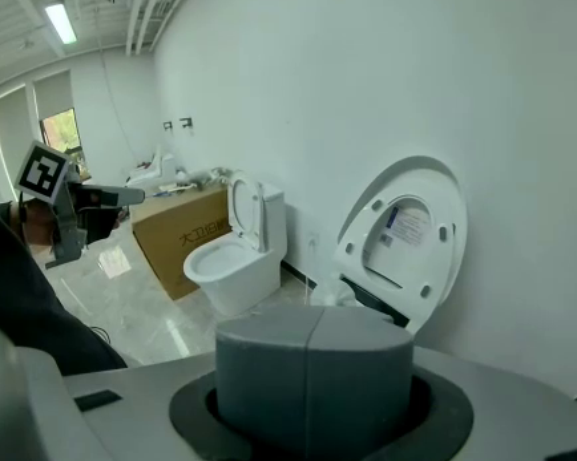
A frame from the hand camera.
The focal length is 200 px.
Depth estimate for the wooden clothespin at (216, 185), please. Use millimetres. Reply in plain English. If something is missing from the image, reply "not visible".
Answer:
not visible
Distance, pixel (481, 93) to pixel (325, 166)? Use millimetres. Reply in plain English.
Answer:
They're about 666 mm apart.
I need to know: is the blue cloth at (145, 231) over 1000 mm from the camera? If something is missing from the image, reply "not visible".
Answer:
not visible
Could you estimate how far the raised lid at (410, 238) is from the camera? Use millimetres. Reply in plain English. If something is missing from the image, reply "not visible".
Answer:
Somewhere near 597 mm.
